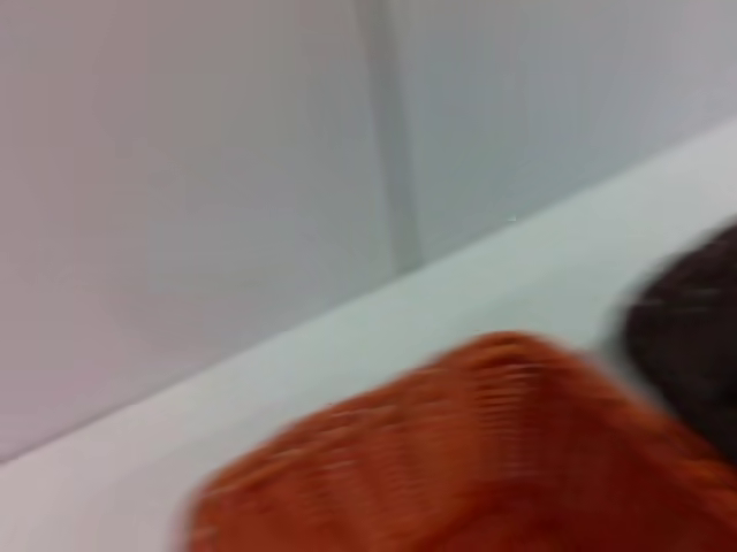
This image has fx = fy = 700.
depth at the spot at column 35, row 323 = 46.8 cm
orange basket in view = yes
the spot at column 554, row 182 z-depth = 65.0 cm
